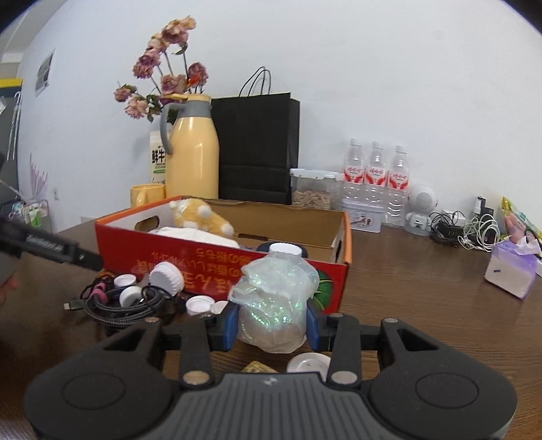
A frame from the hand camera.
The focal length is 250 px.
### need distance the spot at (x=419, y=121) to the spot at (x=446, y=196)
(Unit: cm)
Around 23.0 centimeters.

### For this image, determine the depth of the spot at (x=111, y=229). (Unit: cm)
Around 27.6 centimeters.

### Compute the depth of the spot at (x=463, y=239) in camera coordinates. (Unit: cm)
Around 53.8 centimeters.

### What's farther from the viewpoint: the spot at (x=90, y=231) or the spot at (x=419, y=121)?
The spot at (x=419, y=121).

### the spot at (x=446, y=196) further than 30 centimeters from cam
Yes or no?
Yes.

